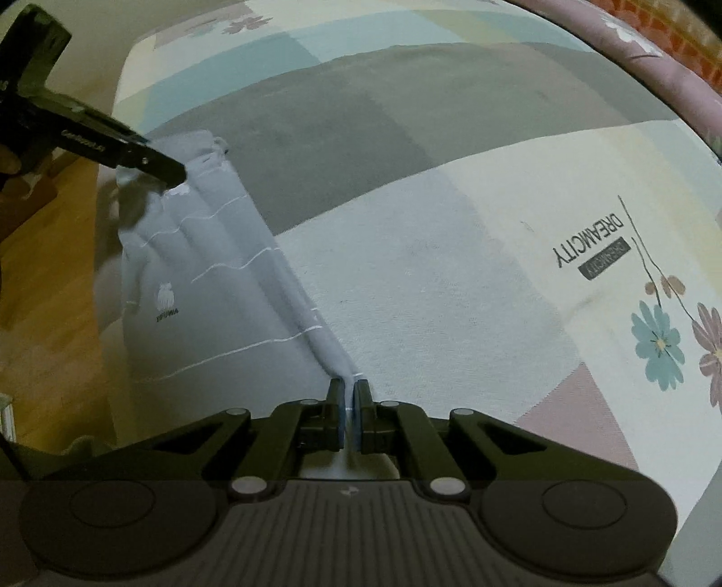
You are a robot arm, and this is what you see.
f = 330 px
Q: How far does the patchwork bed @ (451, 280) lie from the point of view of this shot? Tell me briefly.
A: 20.1 centimeters, roughly.
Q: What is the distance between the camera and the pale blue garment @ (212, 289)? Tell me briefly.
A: Looks like 18.0 centimeters.
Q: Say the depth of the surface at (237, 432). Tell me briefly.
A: It's 7.9 centimeters away.
